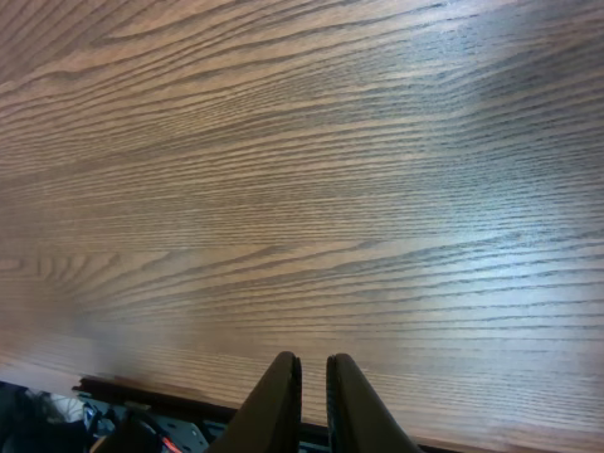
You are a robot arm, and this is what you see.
| which farther point (72, 342) or point (252, 311) | Point (72, 342). |
| point (10, 28) range from camera | 30 cm. |
| sensor-to-point (157, 307) distance | 40 cm. |
| range point (157, 307) to point (72, 342) | 22 cm. |
| extra camera distance point (33, 24) compared to point (424, 198) | 6 cm. |
| spatial distance point (10, 28) to point (33, 24) | 3 cm. |
| camera range to point (477, 137) | 20 cm. |
